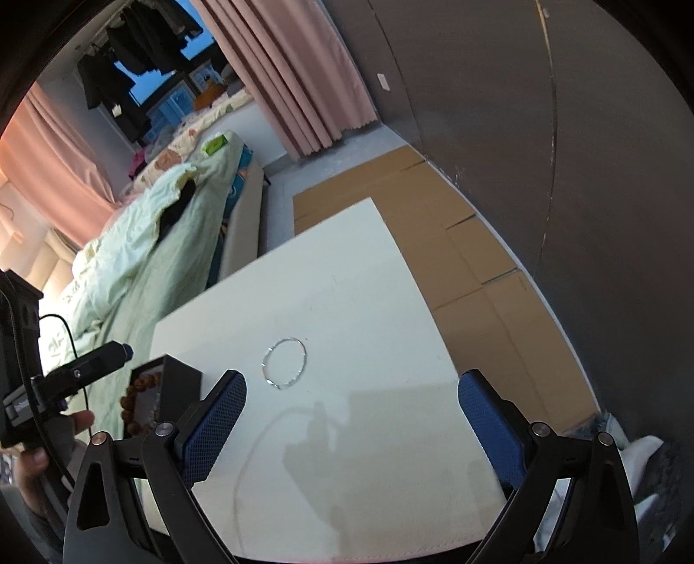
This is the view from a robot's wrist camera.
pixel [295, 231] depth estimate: 117 centimeters
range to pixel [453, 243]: 78 centimeters
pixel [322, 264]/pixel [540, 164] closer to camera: pixel [322, 264]
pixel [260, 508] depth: 17 centimeters
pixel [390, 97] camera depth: 102 centimeters
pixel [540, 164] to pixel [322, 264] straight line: 46 centimeters
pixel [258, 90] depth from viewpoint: 109 centimeters
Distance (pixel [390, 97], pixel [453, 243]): 85 centimeters
